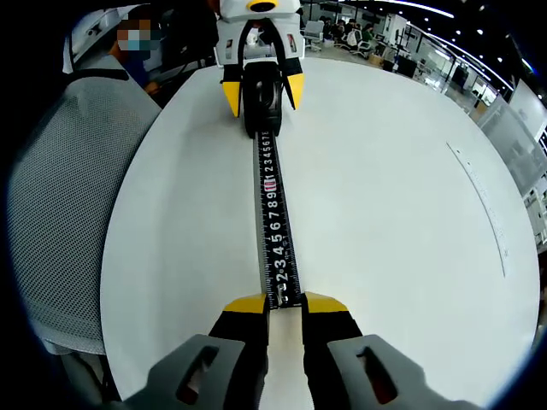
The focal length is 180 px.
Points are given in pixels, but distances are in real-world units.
Operator: distance from pixel x=379, y=158 to pixel x=257, y=62? Round it.
Robot: 0.20 m
Operator: Work out which of pixel x=287, y=79 and pixel x=165, y=307 is closer to the camera.
Robot: Pixel x=165, y=307
Operator: Camera-to-pixel x=144, y=122 range? Round it.
Robot: 0.26 m
Operator: Please tell me the depth of pixel x=379, y=158 as seen from the camera. Round it.
Robot: 0.20 m
